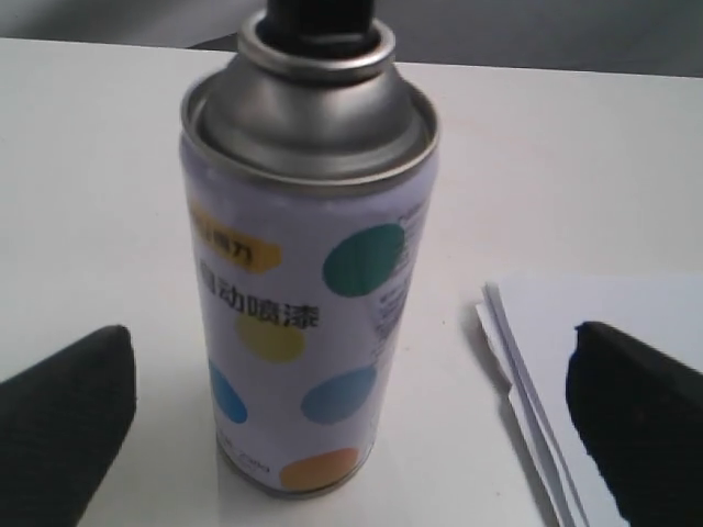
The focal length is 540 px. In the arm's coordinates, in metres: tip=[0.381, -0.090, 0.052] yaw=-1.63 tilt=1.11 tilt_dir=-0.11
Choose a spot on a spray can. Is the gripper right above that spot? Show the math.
Spray can: at (309, 145)
Spot straight below the gripper: (324, 509)
Gap right in the picture ~ -0.015 m
Gap up in the picture ~ 0.026 m
Picture right, in the arm's axes = (cos(yaw), sin(yaw)) = (cos(-1.63), sin(-1.63)) = (-0.059, -0.998)
Picture up, in the arm's axes = (-sin(yaw), cos(yaw)) = (0.998, -0.059)
Move = gap right * picture right + gap up * picture up = -0.015 * (-0.059, -0.998) + 0.026 * (0.998, -0.059) = (0.027, 0.013) m
Goal = tip + move = (0.381, -0.090) + (0.027, 0.013) = (0.408, -0.077) m
Length of the move = sqrt(0.027**2 + 0.013**2) = 0.030 m
Lined up (within 0.02 m)? 0.030 >= 0.02, so no
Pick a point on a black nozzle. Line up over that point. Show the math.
Black nozzle: at (303, 27)
Spot straight below the gripper: (324, 509)
Gap right in the picture ~ -0.018 m
Gap up in the picture ~ 0.042 m
Picture right, in the arm's axes = (cos(yaw), sin(yaw)) = (cos(-1.63), sin(-1.63)) = (-0.059, -0.998)
Picture up, in the arm's axes = (-sin(yaw), cos(yaw)) = (0.998, -0.059)
Move = gap right * picture right + gap up * picture up = -0.018 * (-0.059, -0.998) + 0.042 * (0.998, -0.059) = (0.043, 0.015) m
Goal = tip + move = (0.381, -0.090) + (0.043, 0.015) = (0.424, -0.075) m
Length of the move = sqrt(0.043**2 + 0.015**2) = 0.046 m
Lined up already (within 0.02 m)? 0.046 >= 0.02, so no
